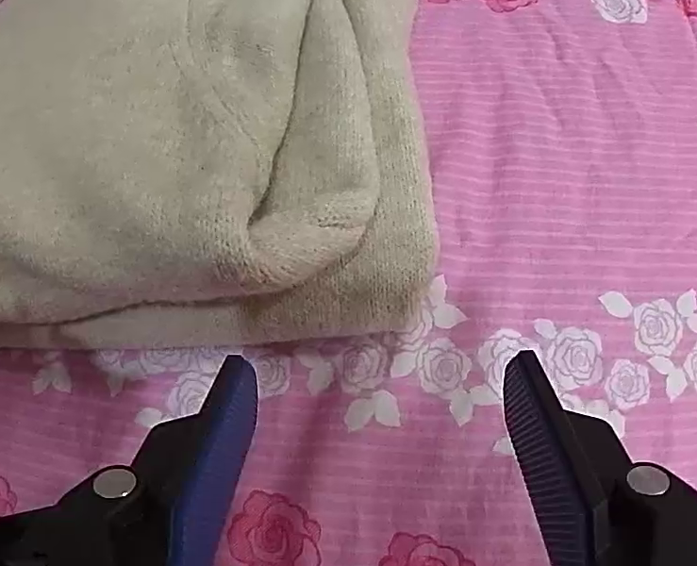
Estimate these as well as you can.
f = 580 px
Could you figure out which of point (x=14, y=295) and point (x=105, y=484) is farther away?

point (x=14, y=295)

Could you figure out which of point (x=658, y=50) and point (x=546, y=327) is farther away?

point (x=658, y=50)

Could you figure out which of point (x=526, y=61) and point (x=499, y=316) is farther away?

point (x=526, y=61)

How far from the camera would you say point (x=562, y=534) is (inches)? Digits only.

3.3

